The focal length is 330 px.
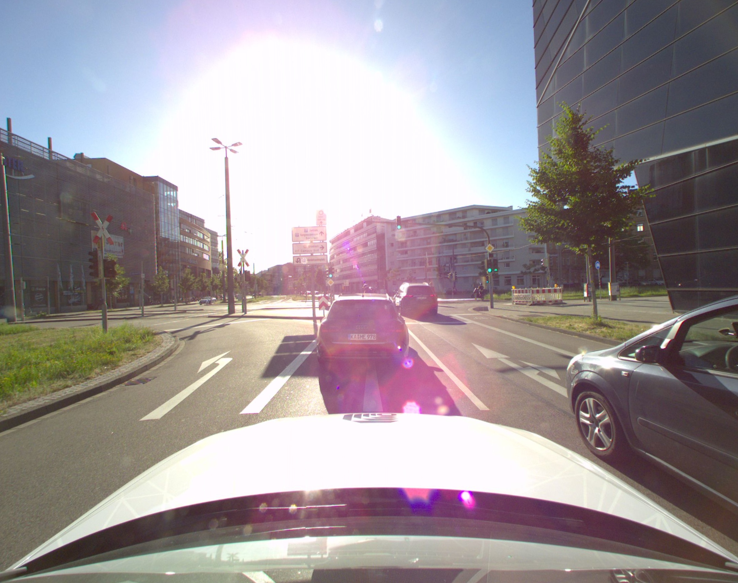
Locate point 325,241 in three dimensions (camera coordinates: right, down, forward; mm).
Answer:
(-2539, -2873, 19063)

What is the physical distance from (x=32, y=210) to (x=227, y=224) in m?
49.4

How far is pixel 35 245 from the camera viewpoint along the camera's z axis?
45.0m

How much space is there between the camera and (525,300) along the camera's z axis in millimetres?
21954

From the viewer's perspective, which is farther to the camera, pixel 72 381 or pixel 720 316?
pixel 72 381

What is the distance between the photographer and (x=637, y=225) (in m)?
9.96

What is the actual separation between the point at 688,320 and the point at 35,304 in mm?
64280

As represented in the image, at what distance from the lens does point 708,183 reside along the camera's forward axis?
11.5 meters

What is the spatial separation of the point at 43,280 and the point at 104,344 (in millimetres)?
52048

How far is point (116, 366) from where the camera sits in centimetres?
704

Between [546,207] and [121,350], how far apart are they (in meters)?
13.6

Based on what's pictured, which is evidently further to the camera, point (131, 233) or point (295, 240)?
point (131, 233)

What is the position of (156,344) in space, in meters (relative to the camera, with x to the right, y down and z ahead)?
(-6.43, 1.57, 9.84)

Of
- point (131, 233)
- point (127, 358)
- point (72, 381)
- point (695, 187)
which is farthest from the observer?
point (131, 233)

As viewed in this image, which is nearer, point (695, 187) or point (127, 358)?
point (127, 358)

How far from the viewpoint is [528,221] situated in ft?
39.6

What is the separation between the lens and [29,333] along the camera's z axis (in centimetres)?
1610

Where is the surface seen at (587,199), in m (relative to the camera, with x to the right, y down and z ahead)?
(7.65, -3.19, 11.59)

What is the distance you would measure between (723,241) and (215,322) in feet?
72.4

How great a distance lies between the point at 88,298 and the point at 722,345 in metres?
70.4

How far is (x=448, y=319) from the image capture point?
15437mm

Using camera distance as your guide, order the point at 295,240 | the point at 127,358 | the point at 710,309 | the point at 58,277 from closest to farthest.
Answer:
the point at 710,309 → the point at 127,358 → the point at 295,240 → the point at 58,277

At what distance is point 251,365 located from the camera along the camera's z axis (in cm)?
705
